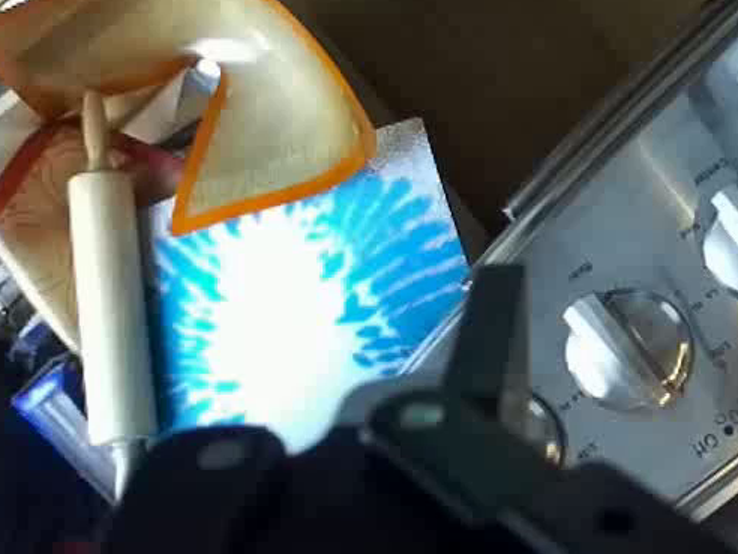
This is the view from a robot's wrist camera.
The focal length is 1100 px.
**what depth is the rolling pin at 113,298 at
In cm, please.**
around 118.2 cm

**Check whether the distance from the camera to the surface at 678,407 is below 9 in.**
no

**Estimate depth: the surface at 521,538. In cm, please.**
around 9.2 cm

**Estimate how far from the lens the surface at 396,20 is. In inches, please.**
around 53.8 in

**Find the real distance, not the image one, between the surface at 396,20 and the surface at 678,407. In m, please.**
around 0.992 m

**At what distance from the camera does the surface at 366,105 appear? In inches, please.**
around 40.1 in

